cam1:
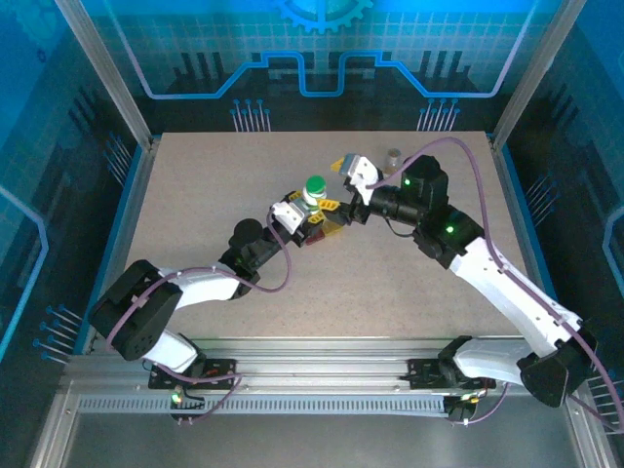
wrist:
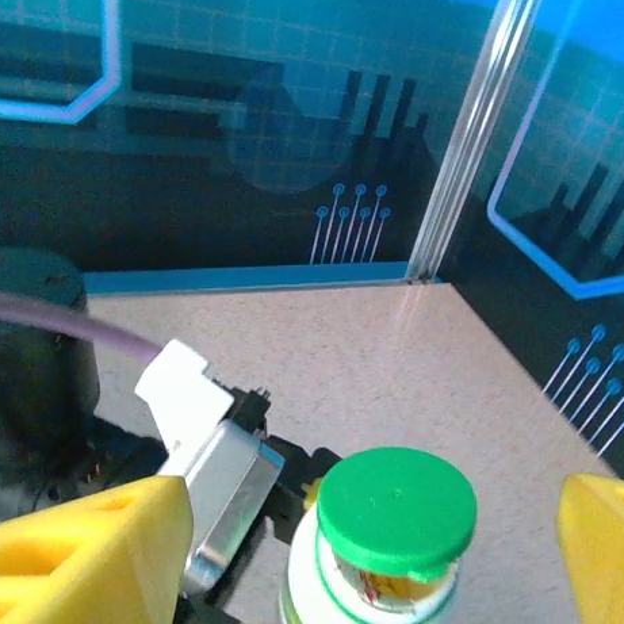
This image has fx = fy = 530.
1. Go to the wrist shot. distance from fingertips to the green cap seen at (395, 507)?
about 0.043m
